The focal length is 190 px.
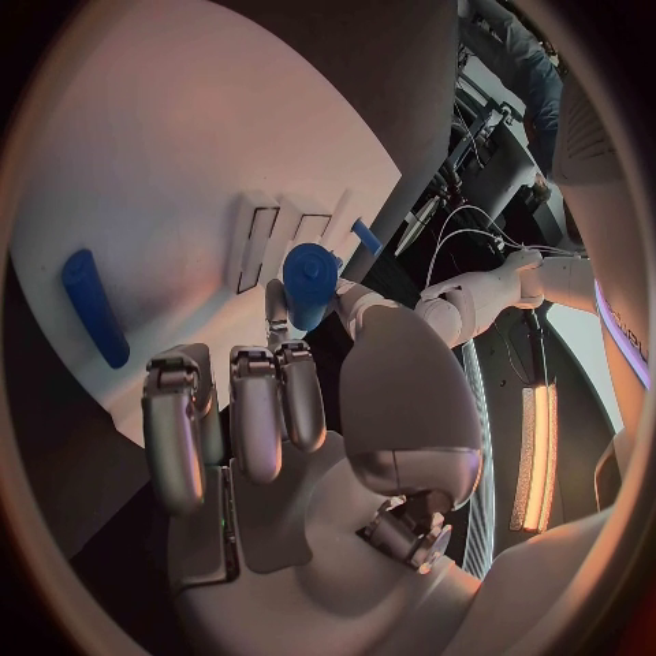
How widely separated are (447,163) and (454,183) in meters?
0.07

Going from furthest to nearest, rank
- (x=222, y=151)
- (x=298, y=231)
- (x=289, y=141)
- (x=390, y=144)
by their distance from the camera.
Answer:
(x=390, y=144)
(x=298, y=231)
(x=289, y=141)
(x=222, y=151)

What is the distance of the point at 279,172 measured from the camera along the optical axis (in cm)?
9.5

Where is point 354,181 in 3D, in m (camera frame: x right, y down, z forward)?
(0.031, -0.119, 0.164)

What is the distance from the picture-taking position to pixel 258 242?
4.18 inches

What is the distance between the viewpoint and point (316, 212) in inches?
4.77

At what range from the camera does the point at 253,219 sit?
0.09 m

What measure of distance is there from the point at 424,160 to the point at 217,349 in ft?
1.53

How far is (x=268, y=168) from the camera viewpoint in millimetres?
87

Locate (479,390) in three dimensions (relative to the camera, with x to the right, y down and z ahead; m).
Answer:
(2.019, 0.670, 1.852)

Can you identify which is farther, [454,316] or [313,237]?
[454,316]

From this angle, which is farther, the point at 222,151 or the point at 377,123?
the point at 377,123

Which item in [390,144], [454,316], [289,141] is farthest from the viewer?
[454,316]

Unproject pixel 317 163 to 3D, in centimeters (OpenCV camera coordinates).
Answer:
(-0.5, -9.4, 11.2)

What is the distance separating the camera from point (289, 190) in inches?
4.35

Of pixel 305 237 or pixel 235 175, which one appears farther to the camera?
pixel 305 237

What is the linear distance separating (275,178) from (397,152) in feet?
0.65

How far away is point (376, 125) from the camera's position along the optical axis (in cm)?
12.7

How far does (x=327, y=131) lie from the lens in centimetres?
9.7

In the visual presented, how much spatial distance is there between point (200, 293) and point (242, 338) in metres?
0.10

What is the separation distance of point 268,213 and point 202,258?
4.4cm

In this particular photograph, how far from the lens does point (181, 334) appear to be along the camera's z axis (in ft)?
0.36
